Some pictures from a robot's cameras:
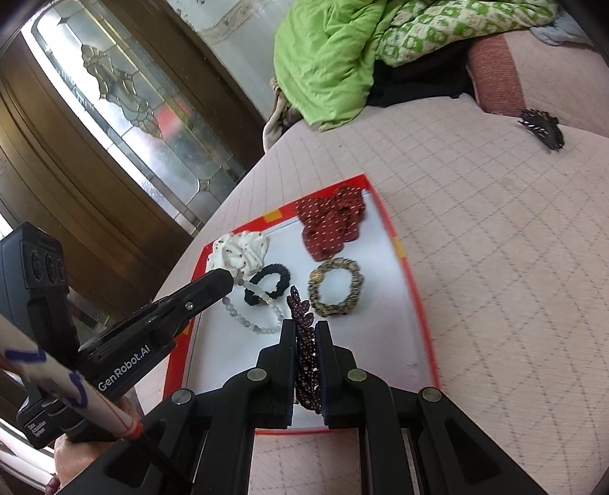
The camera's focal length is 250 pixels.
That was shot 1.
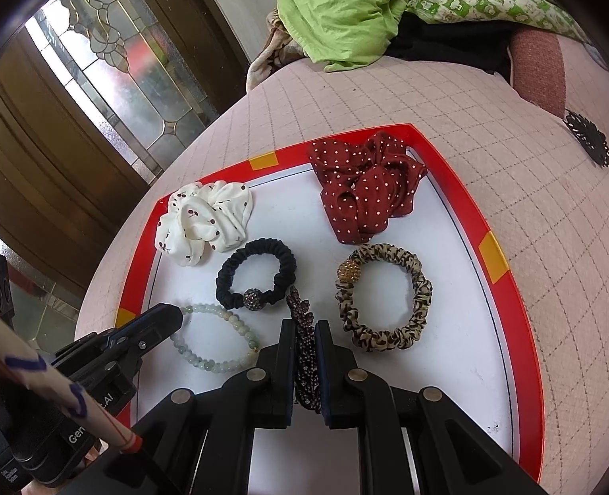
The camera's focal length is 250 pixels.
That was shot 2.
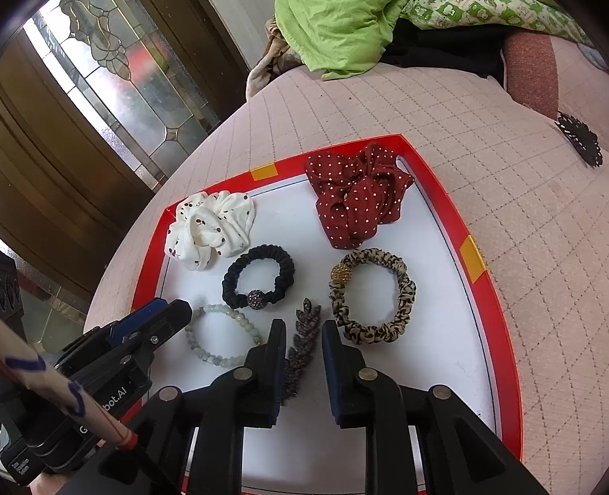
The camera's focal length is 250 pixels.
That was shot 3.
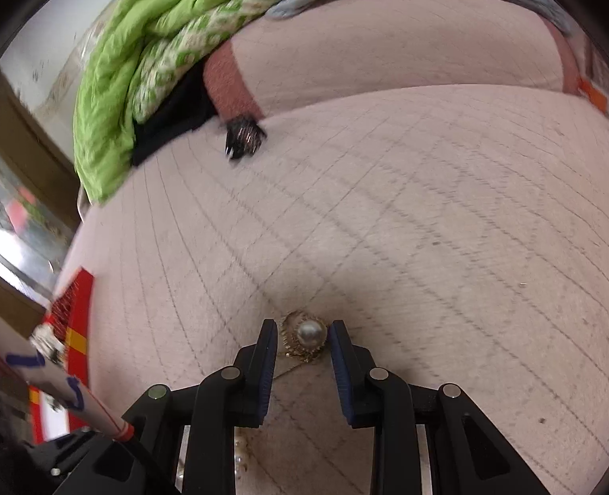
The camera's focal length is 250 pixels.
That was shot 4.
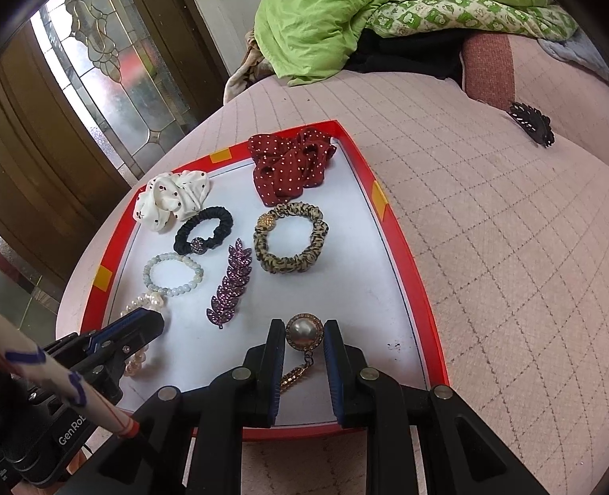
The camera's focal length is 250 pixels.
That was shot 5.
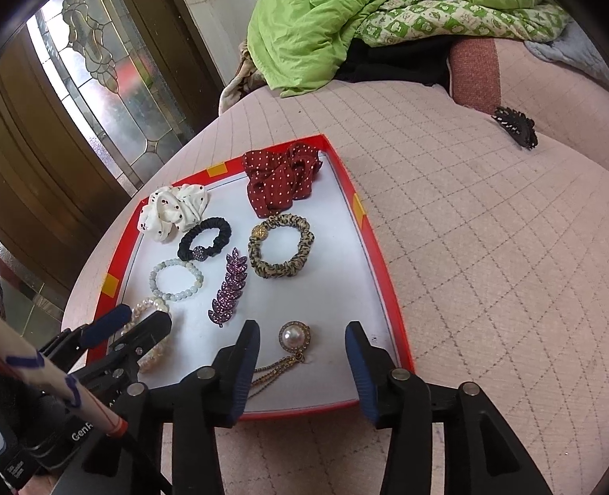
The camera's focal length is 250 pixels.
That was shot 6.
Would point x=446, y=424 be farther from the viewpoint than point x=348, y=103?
No

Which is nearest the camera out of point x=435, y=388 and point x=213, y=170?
Point x=435, y=388

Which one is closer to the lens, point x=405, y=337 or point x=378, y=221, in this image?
Point x=405, y=337

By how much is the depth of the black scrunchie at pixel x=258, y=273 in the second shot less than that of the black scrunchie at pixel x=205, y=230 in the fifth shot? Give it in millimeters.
43 millimeters

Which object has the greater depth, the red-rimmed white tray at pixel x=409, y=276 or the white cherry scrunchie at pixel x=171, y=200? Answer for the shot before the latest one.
The white cherry scrunchie

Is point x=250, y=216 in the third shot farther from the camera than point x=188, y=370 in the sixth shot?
Yes

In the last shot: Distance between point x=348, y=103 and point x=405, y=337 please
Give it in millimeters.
400 millimeters

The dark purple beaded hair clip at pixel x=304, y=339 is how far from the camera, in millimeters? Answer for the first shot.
113 millimeters

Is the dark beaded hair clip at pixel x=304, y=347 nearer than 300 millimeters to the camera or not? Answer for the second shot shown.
Yes

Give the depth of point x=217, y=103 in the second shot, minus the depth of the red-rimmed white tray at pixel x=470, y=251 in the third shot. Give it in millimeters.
608 millimeters

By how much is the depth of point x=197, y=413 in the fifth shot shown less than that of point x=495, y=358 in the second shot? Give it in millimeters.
31 millimeters

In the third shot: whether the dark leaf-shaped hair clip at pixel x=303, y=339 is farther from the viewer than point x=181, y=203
No

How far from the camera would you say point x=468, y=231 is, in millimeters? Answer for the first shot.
198 millimeters

